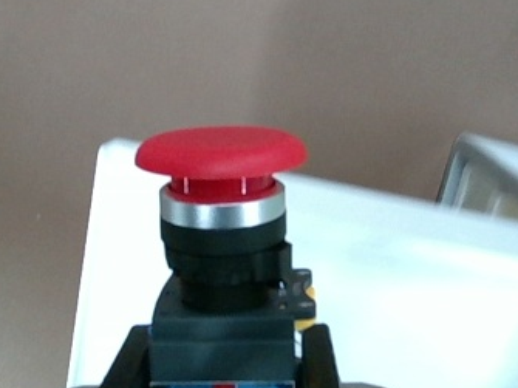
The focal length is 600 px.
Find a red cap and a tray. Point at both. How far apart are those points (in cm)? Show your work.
Red cap: at (218, 150), depth ≈ 13.8 cm
Tray: at (464, 297), depth ≈ 24.9 cm
Difference across the image ≈ 11.3 cm
Depth difference = 24.9 − 13.8 = 11.1 cm
Straight-line distance = √(difference across the image² + depth difference²) = √(11.3² + 11.1²) = 15.8 cm
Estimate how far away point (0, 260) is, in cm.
43.5
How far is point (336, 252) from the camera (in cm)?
25.5
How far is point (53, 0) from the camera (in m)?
0.39
